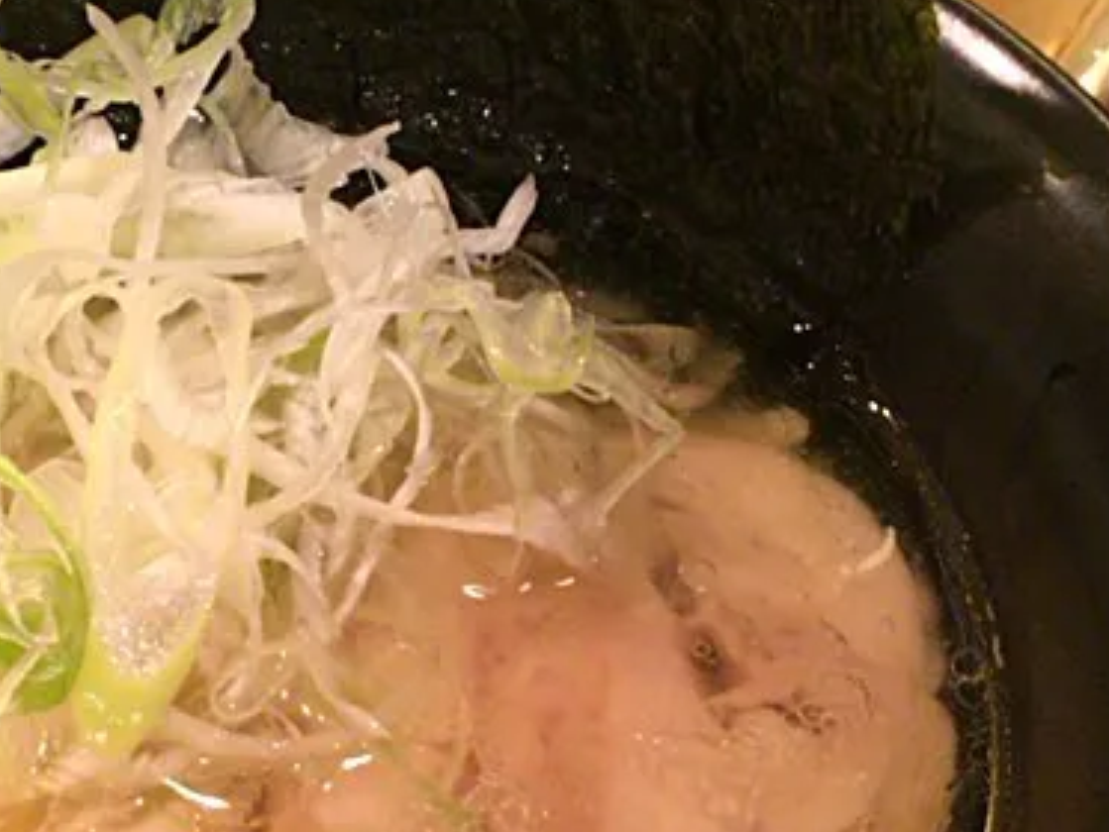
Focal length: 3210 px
The z-distance from the camera to the sliced chicken meat seen at (661, 762) is 26.8 centimeters.
From the lens, the point at (191, 280) is about 27.7 centimeters away.
A string stretched from the sliced chicken meat seen at (661, 762) to the point at (1104, 619) would measure 4.2 centimeters.
